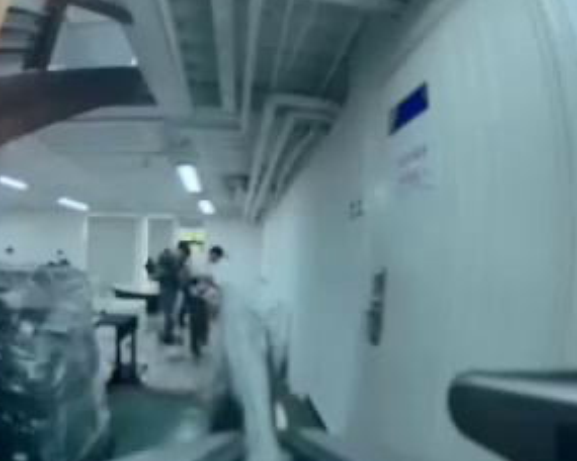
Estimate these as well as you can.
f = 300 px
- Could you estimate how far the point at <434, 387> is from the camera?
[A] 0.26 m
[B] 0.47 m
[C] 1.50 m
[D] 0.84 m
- [D]
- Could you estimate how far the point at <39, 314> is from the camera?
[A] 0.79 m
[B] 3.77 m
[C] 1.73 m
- [A]
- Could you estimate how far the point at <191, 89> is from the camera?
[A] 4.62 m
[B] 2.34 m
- [B]
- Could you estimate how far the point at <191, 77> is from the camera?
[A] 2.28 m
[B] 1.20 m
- [A]
